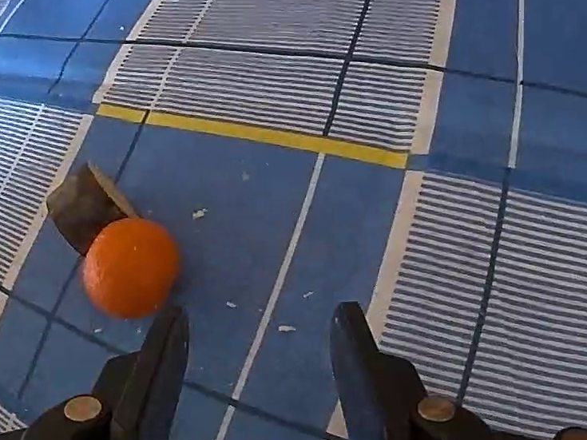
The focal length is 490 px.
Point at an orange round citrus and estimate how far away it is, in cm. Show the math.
Position in the image: (132, 259)
Edge pixels: (107, 313), (153, 221)
Size in pixels = √((153 − 107)² + (313 − 221)²) = 103 px
True size ≈ 3.9 cm
Distance from the camera = focal length × true size / size in pixels = 490 × 3.9 / 103 = 18.6 cm
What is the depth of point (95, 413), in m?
0.073
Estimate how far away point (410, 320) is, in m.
0.163
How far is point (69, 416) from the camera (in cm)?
7.2
